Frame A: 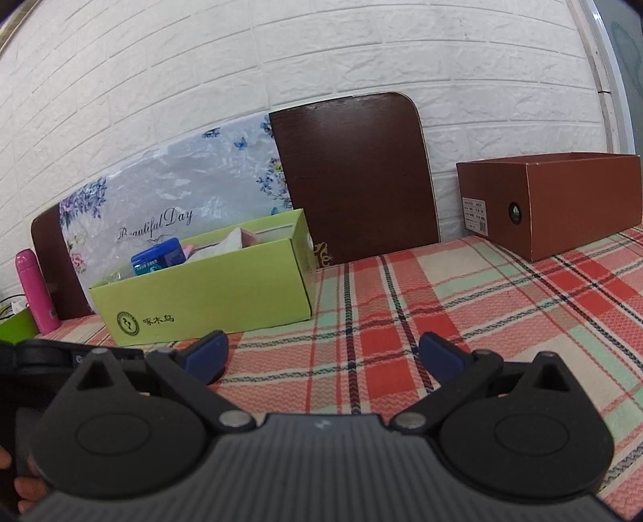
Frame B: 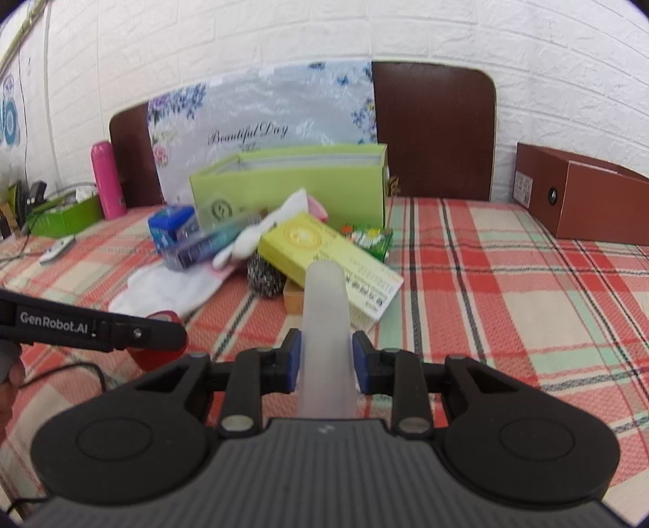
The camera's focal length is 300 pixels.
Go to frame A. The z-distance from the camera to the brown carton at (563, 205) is 10 in.
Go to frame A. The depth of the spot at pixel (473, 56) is 15 in.
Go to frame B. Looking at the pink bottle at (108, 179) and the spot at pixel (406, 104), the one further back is the pink bottle at (108, 179).
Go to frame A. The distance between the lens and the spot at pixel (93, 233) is 17 in.
